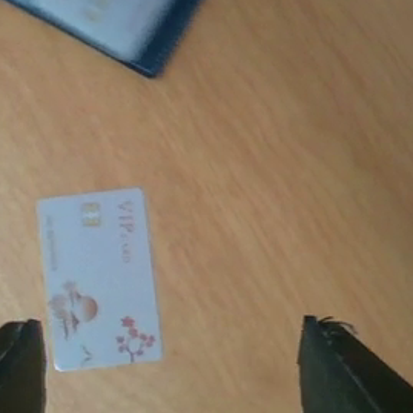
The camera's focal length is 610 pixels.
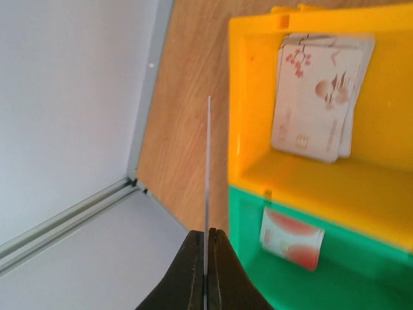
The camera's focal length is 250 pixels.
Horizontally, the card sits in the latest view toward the right.
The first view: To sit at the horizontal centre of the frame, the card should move right.
